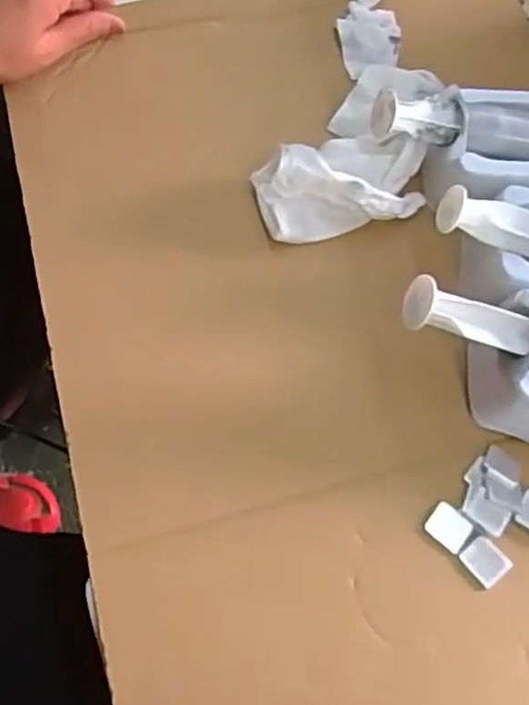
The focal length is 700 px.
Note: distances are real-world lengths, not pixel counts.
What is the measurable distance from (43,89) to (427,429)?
13.58 inches

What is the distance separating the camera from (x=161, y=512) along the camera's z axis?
40.4 cm

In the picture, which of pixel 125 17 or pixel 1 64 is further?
pixel 125 17

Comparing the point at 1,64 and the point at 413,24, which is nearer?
the point at 1,64

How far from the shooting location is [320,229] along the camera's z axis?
0.46 m

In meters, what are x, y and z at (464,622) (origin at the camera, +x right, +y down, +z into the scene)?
(0.098, 0.131, 0.396)

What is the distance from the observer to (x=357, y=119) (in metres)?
0.49

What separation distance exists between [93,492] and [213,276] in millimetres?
151

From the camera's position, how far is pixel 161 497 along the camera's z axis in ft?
1.34

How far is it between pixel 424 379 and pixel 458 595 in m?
0.12

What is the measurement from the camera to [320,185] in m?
0.44

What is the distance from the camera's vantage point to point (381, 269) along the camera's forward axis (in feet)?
1.56

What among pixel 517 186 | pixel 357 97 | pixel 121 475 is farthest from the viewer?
pixel 357 97

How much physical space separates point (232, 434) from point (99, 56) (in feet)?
0.95

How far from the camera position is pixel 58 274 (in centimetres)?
42.8

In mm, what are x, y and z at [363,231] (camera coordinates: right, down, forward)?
(67, -85, 478)

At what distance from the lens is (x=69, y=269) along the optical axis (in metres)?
0.43

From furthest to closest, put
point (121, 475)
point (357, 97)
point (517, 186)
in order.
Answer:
point (357, 97)
point (517, 186)
point (121, 475)

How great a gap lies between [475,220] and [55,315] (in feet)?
0.85

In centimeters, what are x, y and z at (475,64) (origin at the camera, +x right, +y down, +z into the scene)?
(16.8, -23.2, 54.8)

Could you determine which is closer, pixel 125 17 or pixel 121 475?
pixel 121 475

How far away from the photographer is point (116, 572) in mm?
385

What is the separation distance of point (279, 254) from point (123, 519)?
19.1cm
